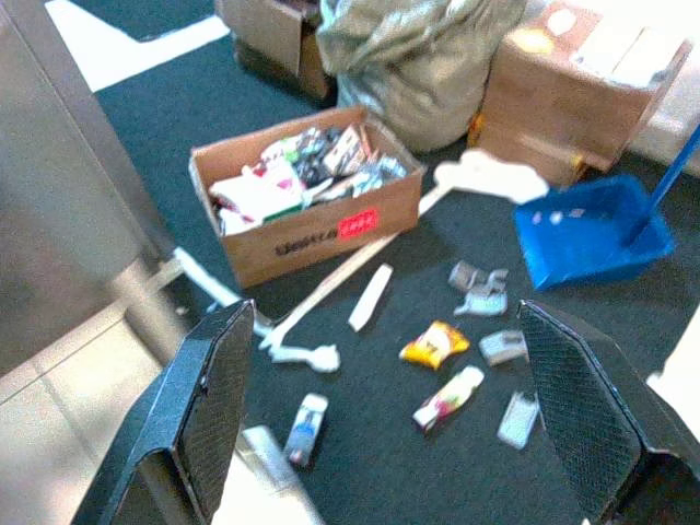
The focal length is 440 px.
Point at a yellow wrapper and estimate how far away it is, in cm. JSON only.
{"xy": [434, 345], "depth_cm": 87.0}
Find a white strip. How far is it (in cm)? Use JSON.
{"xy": [371, 296], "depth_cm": 96.6}
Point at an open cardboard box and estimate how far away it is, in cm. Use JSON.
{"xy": [312, 224], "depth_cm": 96.6}
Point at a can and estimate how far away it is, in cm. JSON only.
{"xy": [304, 430], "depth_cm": 80.5}
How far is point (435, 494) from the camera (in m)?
0.742
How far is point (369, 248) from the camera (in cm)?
108.5
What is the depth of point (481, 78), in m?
1.152
